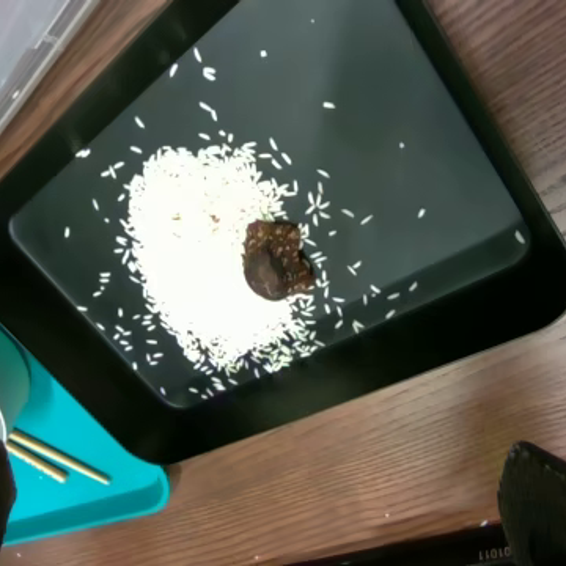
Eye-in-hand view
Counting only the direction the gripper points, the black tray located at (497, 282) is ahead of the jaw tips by 149 millimeters.
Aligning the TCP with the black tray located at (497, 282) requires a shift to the right.
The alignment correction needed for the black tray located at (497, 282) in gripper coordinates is 115 millimeters right and 30 millimeters down.
